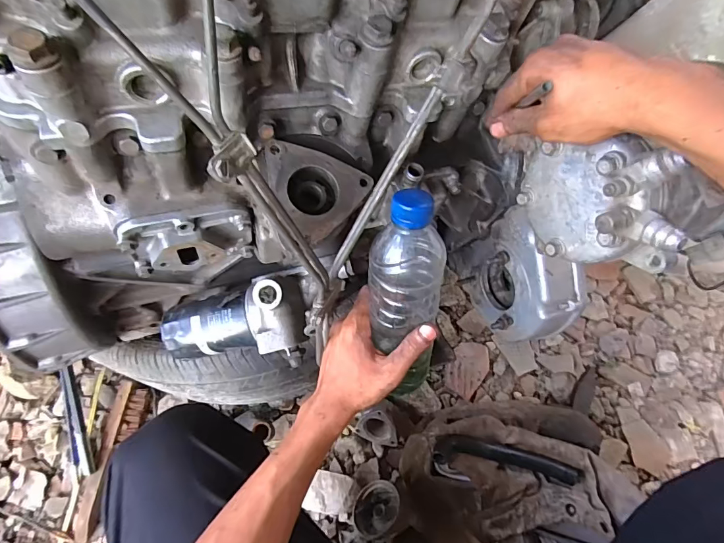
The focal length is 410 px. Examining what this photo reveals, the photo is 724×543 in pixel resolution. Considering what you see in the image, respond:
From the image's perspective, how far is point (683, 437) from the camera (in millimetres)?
699

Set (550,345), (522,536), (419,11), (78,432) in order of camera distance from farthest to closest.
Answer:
(550,345) > (78,432) > (522,536) > (419,11)

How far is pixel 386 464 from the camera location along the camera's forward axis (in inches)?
26.60

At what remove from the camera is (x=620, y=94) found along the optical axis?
259 millimetres

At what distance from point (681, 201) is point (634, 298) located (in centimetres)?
61.6

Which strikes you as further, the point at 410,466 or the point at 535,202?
the point at 410,466

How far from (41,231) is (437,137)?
381 mm

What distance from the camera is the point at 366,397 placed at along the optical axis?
378mm

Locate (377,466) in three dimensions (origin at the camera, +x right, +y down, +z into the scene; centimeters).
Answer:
(2.7, 31.9, 66.9)

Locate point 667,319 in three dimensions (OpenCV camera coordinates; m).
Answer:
(0.616, 0.096, 0.814)

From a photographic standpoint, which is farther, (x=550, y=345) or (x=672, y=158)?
(x=550, y=345)

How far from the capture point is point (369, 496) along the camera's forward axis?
0.63 m

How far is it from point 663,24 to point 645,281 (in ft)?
1.57

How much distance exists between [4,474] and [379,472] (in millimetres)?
598

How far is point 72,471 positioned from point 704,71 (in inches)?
35.00

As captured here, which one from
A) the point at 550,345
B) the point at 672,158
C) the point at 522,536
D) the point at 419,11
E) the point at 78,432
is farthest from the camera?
the point at 550,345

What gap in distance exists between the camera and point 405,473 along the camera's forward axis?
2.134 feet

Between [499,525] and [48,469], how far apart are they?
70.1cm

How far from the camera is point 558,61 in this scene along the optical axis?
0.935 feet

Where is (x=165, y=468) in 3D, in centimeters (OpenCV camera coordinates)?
(-18.5, 18.6, 39.1)

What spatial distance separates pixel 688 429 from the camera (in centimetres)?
70.4

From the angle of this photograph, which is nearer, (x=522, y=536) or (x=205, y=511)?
(x=205, y=511)

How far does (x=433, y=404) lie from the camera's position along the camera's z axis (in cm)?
71.5
